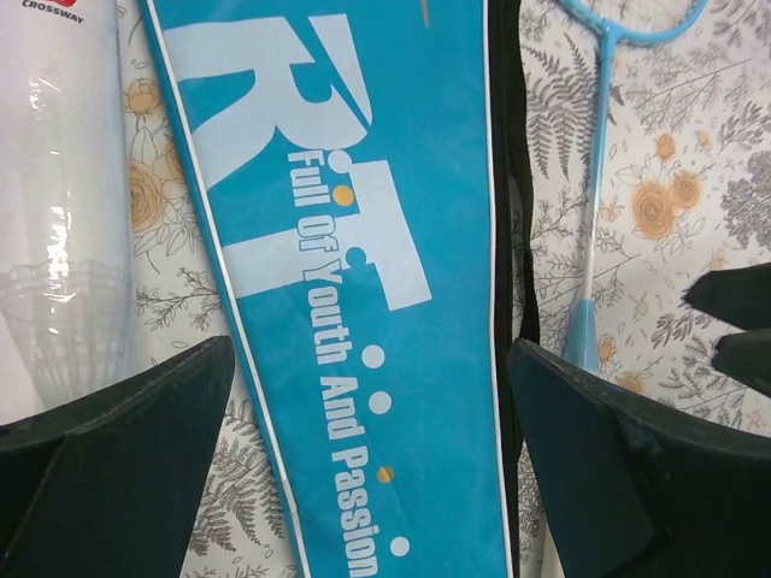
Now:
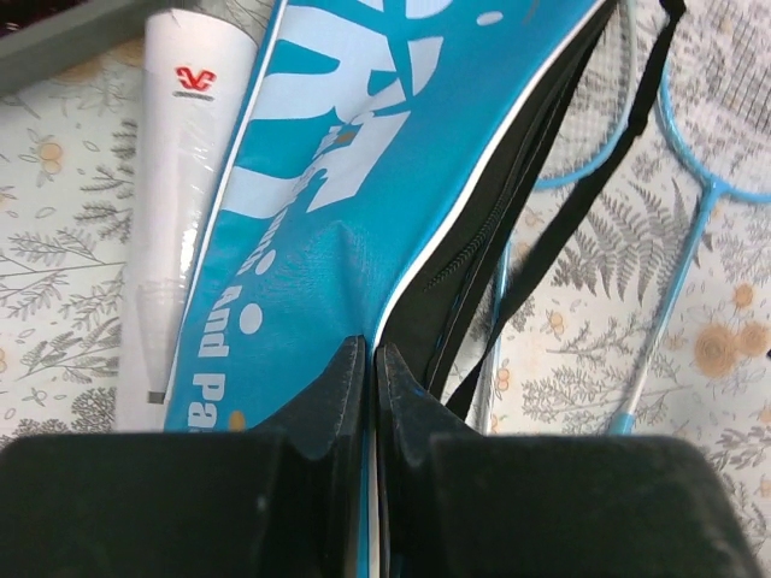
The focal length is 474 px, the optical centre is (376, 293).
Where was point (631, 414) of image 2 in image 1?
[590, 300]
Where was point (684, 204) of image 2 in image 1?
[584, 58]
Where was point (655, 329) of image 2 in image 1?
[590, 202]
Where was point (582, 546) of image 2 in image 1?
on the gripper
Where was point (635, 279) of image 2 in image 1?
[555, 152]
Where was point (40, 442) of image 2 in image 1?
on the gripper
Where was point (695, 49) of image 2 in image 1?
out of view
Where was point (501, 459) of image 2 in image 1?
on the gripper
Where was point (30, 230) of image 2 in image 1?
out of view
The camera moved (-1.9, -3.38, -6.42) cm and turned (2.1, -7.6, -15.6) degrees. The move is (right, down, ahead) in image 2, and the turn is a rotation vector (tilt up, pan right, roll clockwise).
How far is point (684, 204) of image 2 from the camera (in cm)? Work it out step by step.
Match in image 1: (584, 58)
Lens distortion: small
Corrected for the turn = (584, 58) rotated by (-2.1, 7.6, 15.6) degrees = (718, 138)
Parallax in y = 138 − 204 = -66 px
Pixels from centre = 138 − 293 = -155 px
Depth = (focal length × move down − pixels from centre × move ahead) / parallax = (474 × (-3.38) − (-155) × (-6.42)) / (-66) = (-1602.12 − 995.1) / (-66) = -2597.22 / (-66) = 39.4 cm
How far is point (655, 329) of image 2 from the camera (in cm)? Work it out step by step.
Match in image 1: (590, 202)
Lens distortion: small
Corrected for the turn = (590, 202) rotated by (-2.1, 7.6, 15.6) degrees = (685, 287)
Parallax in y = 287 − 329 = -42 px
Pixels from centre = 287 − 293 = -6 px
Depth = (focal length × move down − pixels from centre × move ahead) / parallax = (474 × (-3.38) − (-6) × (-6.42)) / (-42) = (-1602.12 − 38.52) / (-42) = -1640.64 / (-42) = 39.1 cm
